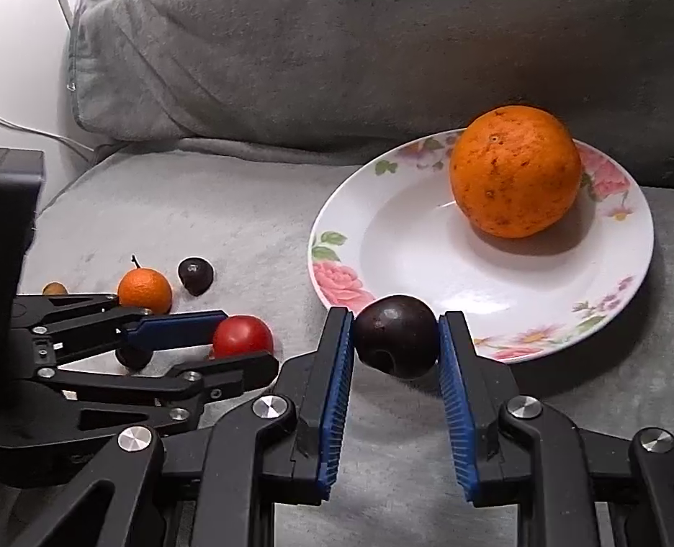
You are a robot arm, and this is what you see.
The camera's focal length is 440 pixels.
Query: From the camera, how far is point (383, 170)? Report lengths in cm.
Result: I'd say 27.5 centimetres.
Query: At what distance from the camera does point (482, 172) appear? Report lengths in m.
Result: 0.207 metres or so.
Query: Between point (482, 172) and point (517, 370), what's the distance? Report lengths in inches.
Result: Just about 3.8 inches.
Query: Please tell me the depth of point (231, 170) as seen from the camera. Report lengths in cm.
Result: Close to 39.5 centimetres.
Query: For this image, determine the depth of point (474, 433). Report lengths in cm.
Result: The depth is 7.6 centimetres.
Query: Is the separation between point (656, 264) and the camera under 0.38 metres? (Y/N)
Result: Y.
